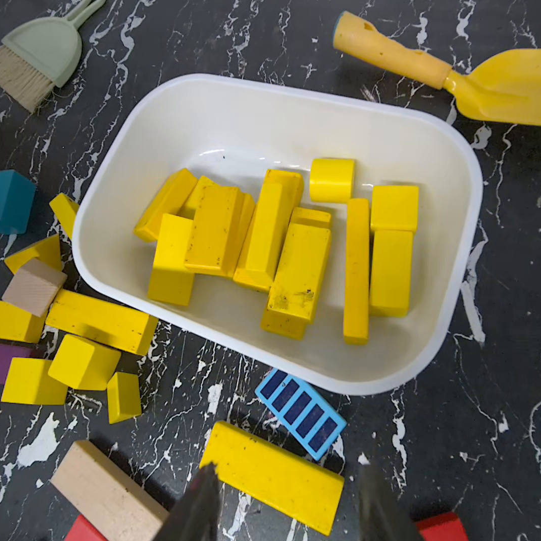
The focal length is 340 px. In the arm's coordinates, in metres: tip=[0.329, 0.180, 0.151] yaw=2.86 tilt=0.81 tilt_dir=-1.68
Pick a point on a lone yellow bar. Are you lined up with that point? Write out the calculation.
Lone yellow bar: at (280, 486)
Where the gripper would land if it went straight down: (327, 446)
Error right in the picture ≈ -0.030 m
Error up in the picture ≈ -0.022 m
Picture right, in the arm's axes = (cos(yaw), sin(yaw)) = (cos(2.86), sin(2.86)) = (-0.961, 0.278)
Picture up, in the arm's axes = (-sin(yaw), cos(yaw)) = (-0.278, -0.961)
Move = error right × picture right + error up × picture up = -0.030 × (-0.961, 0.278) + (-0.022) × (-0.278, -0.961) = (0.035, 0.013) m
New position = tip + move = (0.329, 0.180) + (0.035, 0.013) = (0.364, 0.193) m
Length of the move = √(0.035² + 0.013²) = 0.037 m
Lined up (within 0.02 m)? 0.037 ≥ 0.02, so no
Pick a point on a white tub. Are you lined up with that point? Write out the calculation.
White tub: at (218, 103)
Where the gripper would land if it went straight down: (327, 446)
Error right in the picture ≈ -0.071 m
Error up in the picture ≈ 0.225 m
Picture right, in the arm's axes = (cos(yaw), sin(yaw)) = (cos(2.86), sin(2.86)) = (-0.961, 0.278)
Picture up, in the arm's axes = (-sin(yaw), cos(yaw)) = (-0.278, -0.961)
Move = error right × picture right + error up × picture up = -0.071 × (-0.961, 0.278) + 0.225 × (-0.278, -0.961) = (0.006, -0.236) m
New position = tip + move = (0.329, 0.180) + (0.006, -0.236) = (0.335, -0.056) m
Length of the move = √(0.006² + (-0.236)²) = 0.236 m
Lined up (within 0.02 m)? 0.236 ≥ 0.02, so no
